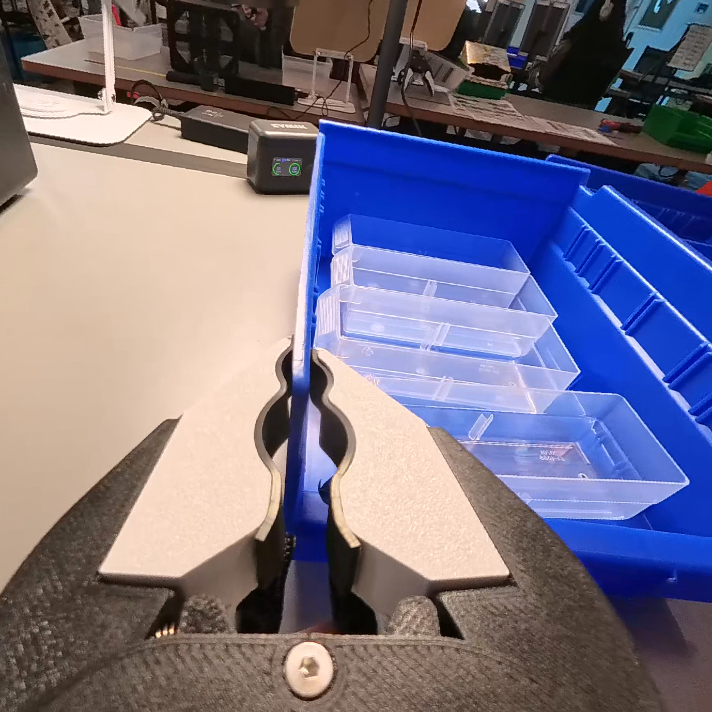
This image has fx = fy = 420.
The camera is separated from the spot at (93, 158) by 43.4 cm.
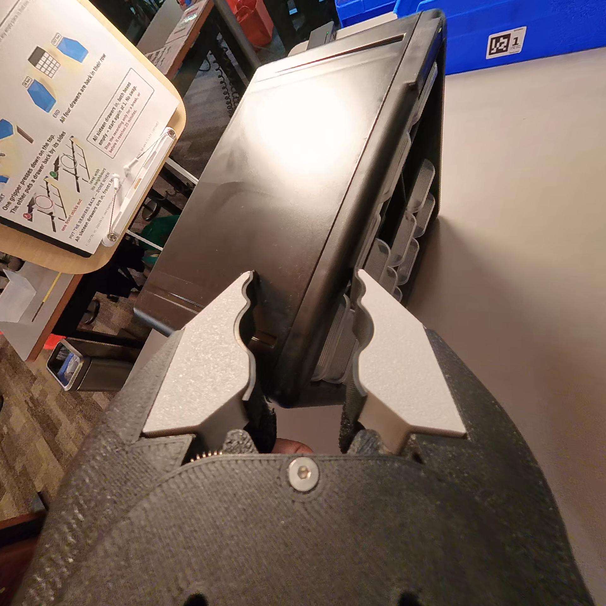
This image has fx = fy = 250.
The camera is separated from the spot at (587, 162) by 28.4 cm.
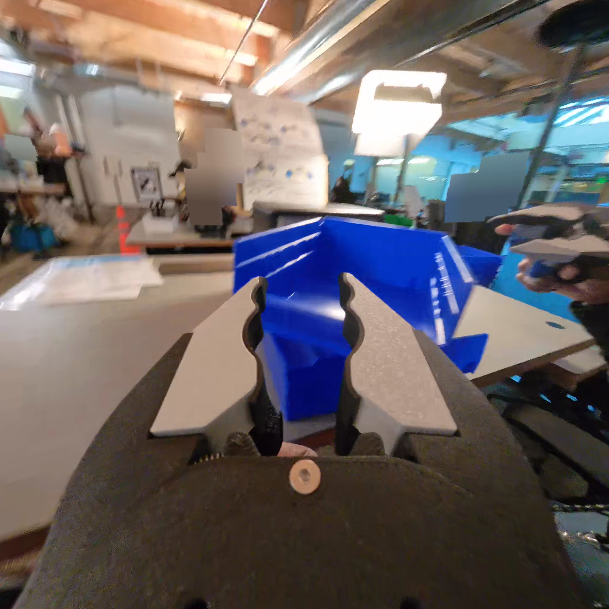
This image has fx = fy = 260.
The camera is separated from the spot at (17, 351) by 37.5 cm.
